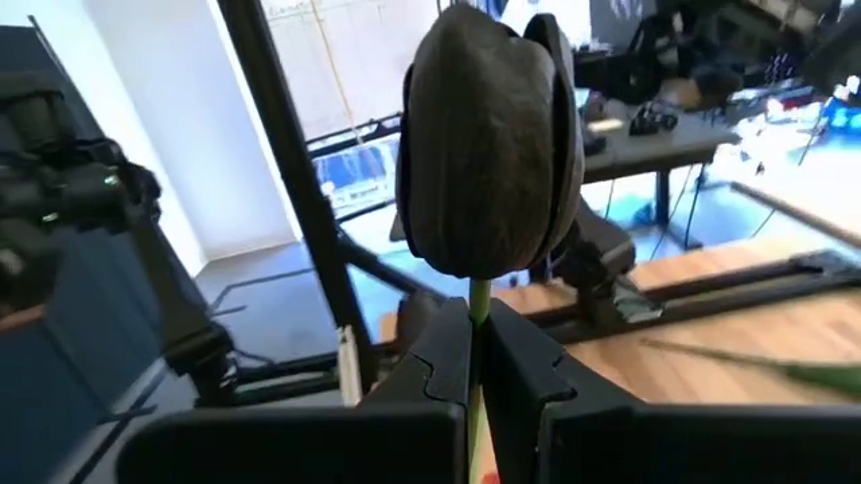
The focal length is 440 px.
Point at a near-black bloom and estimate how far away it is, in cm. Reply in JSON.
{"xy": [491, 148], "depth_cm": 8.0}
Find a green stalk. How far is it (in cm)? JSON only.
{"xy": [476, 303], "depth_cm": 9.4}
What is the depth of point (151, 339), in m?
2.34
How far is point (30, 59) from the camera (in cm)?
195.2
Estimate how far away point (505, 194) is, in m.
0.08
